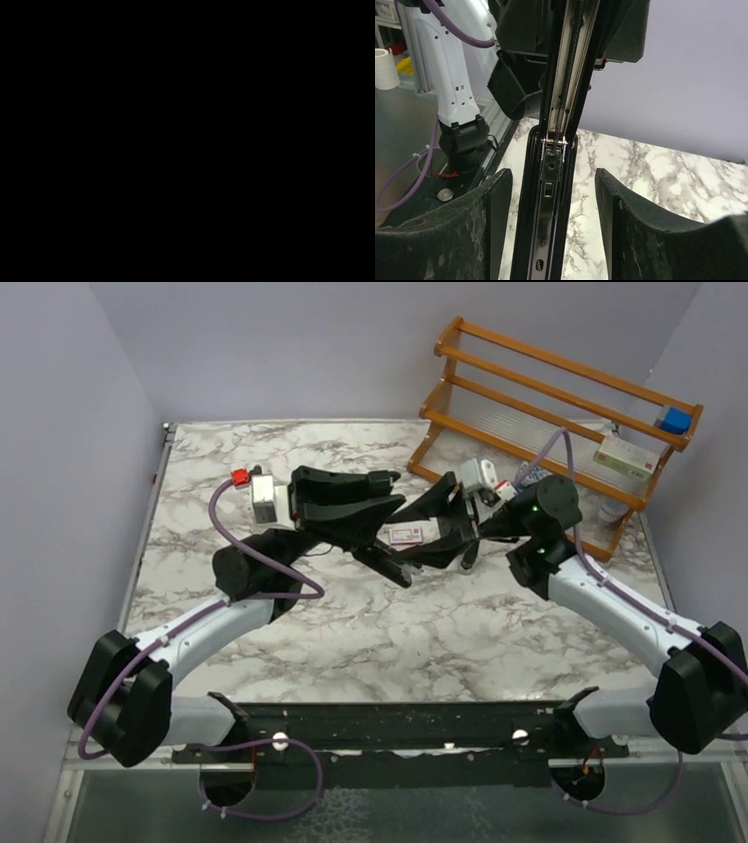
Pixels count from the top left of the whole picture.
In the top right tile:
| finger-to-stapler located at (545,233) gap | 3 centimeters |
